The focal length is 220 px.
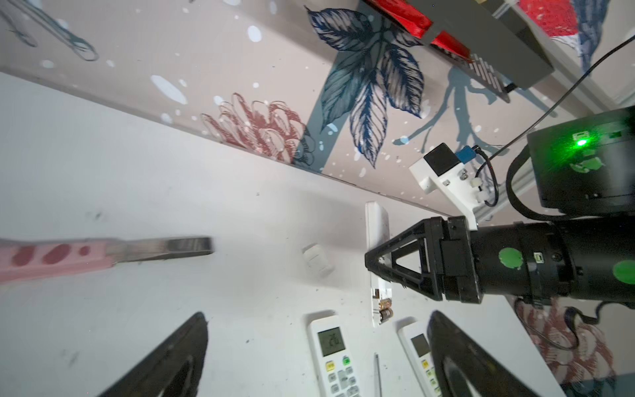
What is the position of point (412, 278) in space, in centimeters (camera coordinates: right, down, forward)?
(8.9, 7.3, 20.6)

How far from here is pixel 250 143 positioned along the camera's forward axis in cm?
53.2

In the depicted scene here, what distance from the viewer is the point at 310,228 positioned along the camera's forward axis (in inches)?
17.23

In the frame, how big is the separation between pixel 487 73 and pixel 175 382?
0.480 meters

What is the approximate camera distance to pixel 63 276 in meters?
0.238

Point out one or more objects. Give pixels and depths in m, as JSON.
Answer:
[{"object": "batteries", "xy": [387, 312], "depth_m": 0.238}]

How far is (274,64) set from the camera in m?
0.435

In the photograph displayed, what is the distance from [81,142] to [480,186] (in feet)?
1.777

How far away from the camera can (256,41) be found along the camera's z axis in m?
0.406

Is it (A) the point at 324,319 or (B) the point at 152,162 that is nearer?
(A) the point at 324,319

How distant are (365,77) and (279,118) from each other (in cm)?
20.1

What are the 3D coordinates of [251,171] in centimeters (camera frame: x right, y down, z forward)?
(-13.4, -4.3, 46.6)

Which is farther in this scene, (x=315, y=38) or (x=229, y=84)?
(x=229, y=84)

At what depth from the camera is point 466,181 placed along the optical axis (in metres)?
0.225

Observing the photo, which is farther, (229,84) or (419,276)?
(229,84)

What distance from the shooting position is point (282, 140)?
0.538 metres

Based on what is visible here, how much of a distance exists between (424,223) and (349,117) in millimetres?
371

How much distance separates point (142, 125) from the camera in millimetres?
416
